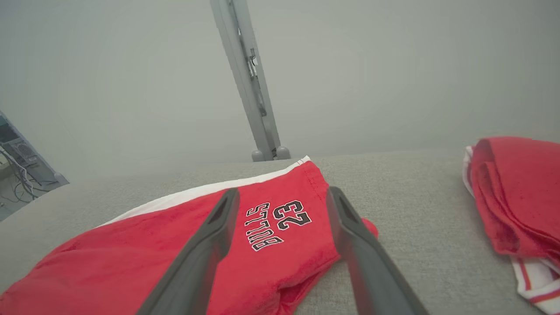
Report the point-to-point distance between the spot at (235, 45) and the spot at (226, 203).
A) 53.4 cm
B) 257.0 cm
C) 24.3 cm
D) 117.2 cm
A) 53.4 cm
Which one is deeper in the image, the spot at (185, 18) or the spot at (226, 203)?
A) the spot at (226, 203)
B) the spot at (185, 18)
B) the spot at (185, 18)
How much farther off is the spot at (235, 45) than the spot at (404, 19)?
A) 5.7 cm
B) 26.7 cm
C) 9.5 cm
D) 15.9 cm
C) 9.5 cm
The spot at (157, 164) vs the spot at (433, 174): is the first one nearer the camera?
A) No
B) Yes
A) No
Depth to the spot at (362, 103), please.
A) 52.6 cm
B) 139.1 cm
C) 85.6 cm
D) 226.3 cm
A) 52.6 cm
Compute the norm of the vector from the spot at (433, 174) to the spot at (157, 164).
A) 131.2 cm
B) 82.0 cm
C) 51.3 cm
B) 82.0 cm
